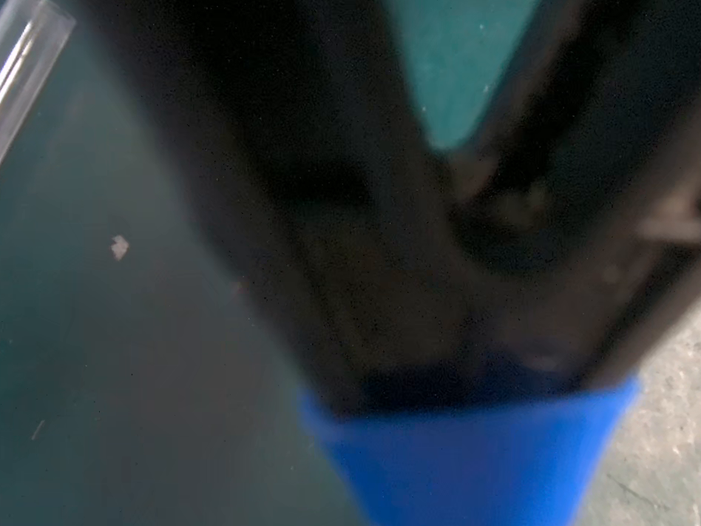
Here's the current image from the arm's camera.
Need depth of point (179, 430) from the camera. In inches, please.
Roughly 6.1 in
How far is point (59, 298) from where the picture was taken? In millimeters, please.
Roughly 170 mm
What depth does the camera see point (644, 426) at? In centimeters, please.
Roughly 11.9 cm
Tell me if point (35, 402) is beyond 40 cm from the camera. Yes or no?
No
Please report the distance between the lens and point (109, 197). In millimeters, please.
Roughly 170 mm
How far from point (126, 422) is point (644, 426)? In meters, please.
Roughly 0.145 m
